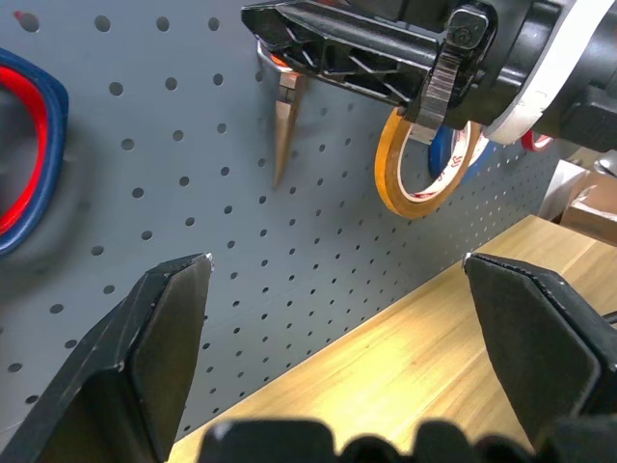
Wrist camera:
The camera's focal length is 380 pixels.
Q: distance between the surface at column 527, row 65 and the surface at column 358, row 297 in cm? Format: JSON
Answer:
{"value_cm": 27.2}
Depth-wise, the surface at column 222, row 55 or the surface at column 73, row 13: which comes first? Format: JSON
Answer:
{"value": "surface at column 73, row 13"}
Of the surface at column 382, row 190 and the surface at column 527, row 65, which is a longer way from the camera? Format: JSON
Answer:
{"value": "surface at column 382, row 190"}
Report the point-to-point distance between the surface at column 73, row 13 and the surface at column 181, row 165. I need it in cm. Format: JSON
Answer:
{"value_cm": 7.5}
